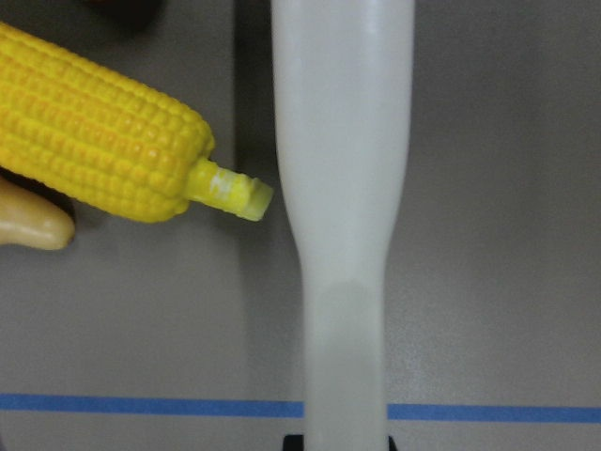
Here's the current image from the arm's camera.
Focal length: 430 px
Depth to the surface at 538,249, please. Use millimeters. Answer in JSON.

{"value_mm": 211}

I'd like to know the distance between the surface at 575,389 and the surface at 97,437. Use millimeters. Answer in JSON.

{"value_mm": 261}

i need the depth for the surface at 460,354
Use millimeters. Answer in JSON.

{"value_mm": 226}

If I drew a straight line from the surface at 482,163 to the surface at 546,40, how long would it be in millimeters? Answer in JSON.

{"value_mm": 57}

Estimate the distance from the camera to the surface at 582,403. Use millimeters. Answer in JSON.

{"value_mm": 236}

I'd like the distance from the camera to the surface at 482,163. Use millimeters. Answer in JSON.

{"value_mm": 198}

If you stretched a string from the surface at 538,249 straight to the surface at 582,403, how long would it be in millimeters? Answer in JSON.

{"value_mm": 97}

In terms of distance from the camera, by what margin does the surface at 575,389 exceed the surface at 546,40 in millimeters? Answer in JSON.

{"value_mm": 48}

